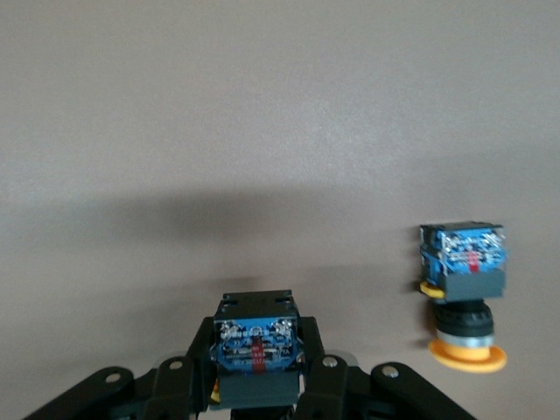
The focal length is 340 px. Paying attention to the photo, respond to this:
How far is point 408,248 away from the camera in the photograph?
20.3cm

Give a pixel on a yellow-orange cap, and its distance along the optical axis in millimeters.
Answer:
[469,357], 179 millimeters

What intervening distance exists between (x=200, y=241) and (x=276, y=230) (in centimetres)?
4.5

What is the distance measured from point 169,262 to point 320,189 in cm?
10.0

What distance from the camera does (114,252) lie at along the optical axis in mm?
202

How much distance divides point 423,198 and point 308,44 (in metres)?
0.111

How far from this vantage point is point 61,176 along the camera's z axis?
0.197 meters

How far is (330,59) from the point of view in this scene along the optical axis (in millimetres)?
191

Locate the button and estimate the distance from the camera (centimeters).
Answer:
(255, 346), 13.6 centimeters

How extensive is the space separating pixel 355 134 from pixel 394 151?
0.081 feet

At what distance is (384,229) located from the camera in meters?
0.201

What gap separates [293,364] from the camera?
0.448 ft

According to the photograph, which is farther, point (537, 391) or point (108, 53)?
point (537, 391)

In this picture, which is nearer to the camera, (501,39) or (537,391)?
(501,39)

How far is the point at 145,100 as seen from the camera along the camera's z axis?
193 mm

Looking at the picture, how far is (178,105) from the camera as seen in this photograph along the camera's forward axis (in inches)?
7.61

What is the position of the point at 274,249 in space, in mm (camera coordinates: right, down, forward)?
(-5, 23, 202)

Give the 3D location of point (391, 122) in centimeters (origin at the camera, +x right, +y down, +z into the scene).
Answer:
(6.3, -5.1, 19.5)

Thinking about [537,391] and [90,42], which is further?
[537,391]
